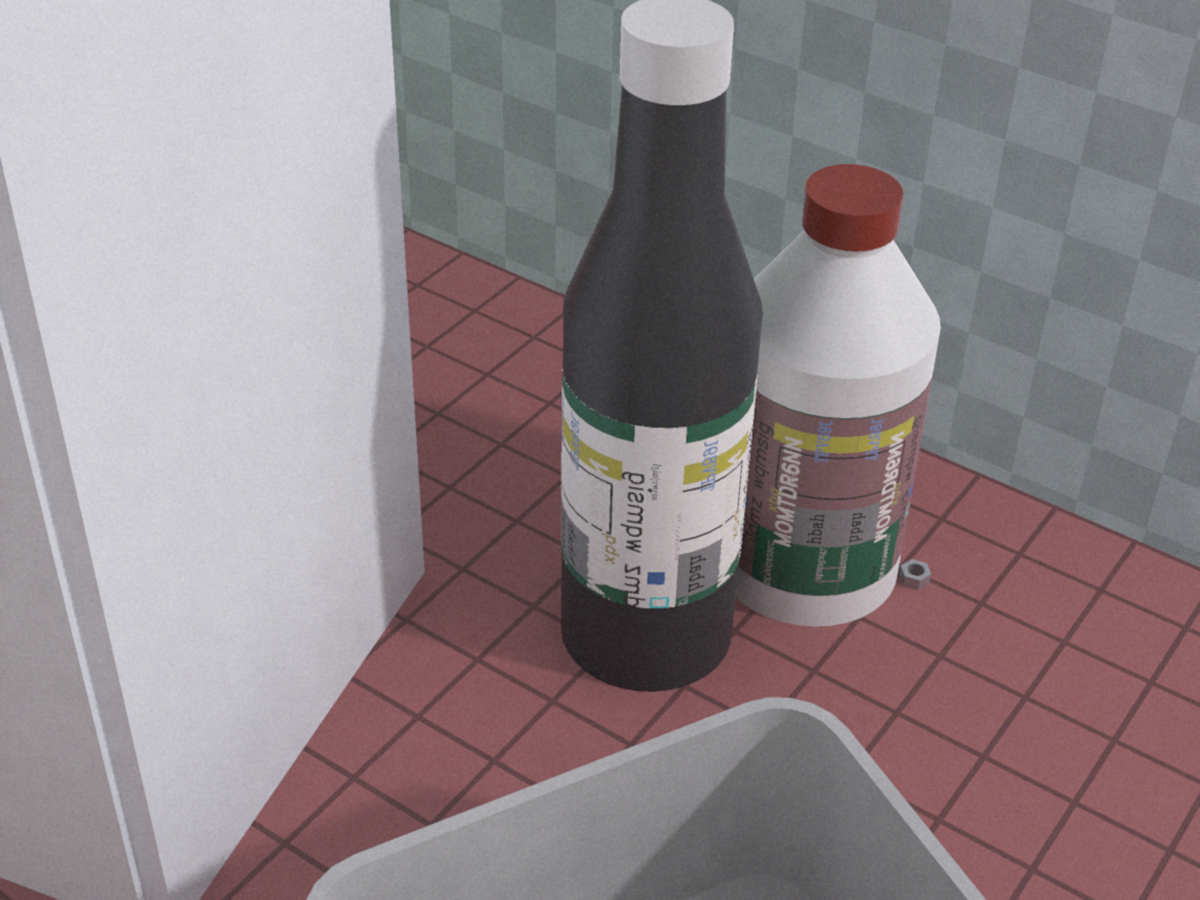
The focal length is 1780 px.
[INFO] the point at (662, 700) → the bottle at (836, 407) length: 11.7cm
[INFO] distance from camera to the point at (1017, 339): 92.3cm
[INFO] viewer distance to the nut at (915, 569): 64.5cm
